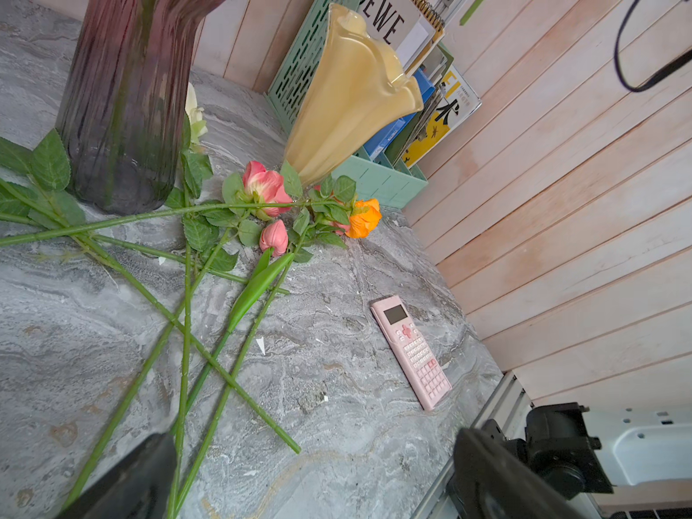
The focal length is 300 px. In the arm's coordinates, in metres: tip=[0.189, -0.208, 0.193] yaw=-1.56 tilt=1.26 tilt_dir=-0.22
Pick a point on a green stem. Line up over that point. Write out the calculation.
Green stem: at (75, 229)
Where the gripper would land: (165, 501)
Error right in the picture ≈ -0.132 m
Error up in the picture ≈ 0.169 m
Picture right, in the arm's axes = (cos(yaw), sin(yaw)) = (cos(-1.56), sin(-1.56)) = (0.011, -1.000)
Picture up, in the arm's axes = (-sin(yaw), cos(yaw)) = (1.000, 0.011)
Move = error right × picture right + error up × picture up = -0.132 × (0.011, -1.000) + 0.169 × (1.000, 0.011) = (0.168, 0.134) m
Goal = tip + move = (0.189, -0.208) + (0.168, 0.134) = (0.357, -0.074) m
Distance to move = √(0.168² + 0.134²) = 0.215 m
Lined up before moving (within 0.02 m)? 0.215 ≥ 0.02, so no
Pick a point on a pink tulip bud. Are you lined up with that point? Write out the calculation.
Pink tulip bud: at (273, 239)
Where the gripper would land: (165, 501)
Error right in the picture ≈ 0.044 m
Error up in the picture ≈ 0.249 m
Picture right, in the arm's axes = (cos(yaw), sin(yaw)) = (cos(-1.56), sin(-1.56)) = (0.011, -1.000)
Picture up, in the arm's axes = (-sin(yaw), cos(yaw)) = (1.000, 0.011)
Move = error right × picture right + error up × picture up = 0.044 × (0.011, -1.000) + 0.249 × (1.000, 0.011) = (0.249, -0.041) m
Goal = tip + move = (0.189, -0.208) + (0.249, -0.041) = (0.438, -0.249) m
Distance to move = √(0.249² + (-0.041)²) = 0.252 m
Lined up (within 0.02 m)? 0.252 ≥ 0.02, so no
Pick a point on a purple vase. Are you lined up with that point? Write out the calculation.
Purple vase: at (119, 122)
Where the gripper would land: (165, 501)
Error right in the picture ≈ -0.126 m
Error up in the picture ≈ 0.213 m
Picture right, in the arm's axes = (cos(yaw), sin(yaw)) = (cos(-1.56), sin(-1.56)) = (0.011, -1.000)
Picture up, in the arm's axes = (-sin(yaw), cos(yaw)) = (1.000, 0.011)
Move = error right × picture right + error up × picture up = -0.126 × (0.011, -1.000) + 0.213 × (1.000, 0.011) = (0.212, 0.128) m
Goal = tip + move = (0.189, -0.208) + (0.212, 0.128) = (0.401, -0.080) m
Distance to move = √(0.212² + 0.128²) = 0.248 m
Lined up (within 0.02 m)? 0.248 ≥ 0.02, so no
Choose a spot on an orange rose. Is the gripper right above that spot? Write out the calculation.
Orange rose: at (364, 220)
Where the gripper would land: (165, 501)
Error right in the picture ≈ 0.195 m
Error up in the picture ≈ 0.365 m
Picture right, in the arm's axes = (cos(yaw), sin(yaw)) = (cos(-1.56), sin(-1.56)) = (0.011, -1.000)
Picture up, in the arm's axes = (-sin(yaw), cos(yaw)) = (1.000, 0.011)
Move = error right × picture right + error up × picture up = 0.195 × (0.011, -1.000) + 0.365 × (1.000, 0.011) = (0.367, -0.191) m
Goal = tip + move = (0.189, -0.208) + (0.367, -0.191) = (0.556, -0.399) m
Distance to move = √(0.367² + (-0.191)²) = 0.414 m
Lined up (within 0.02 m)? 0.414 ≥ 0.02, so no
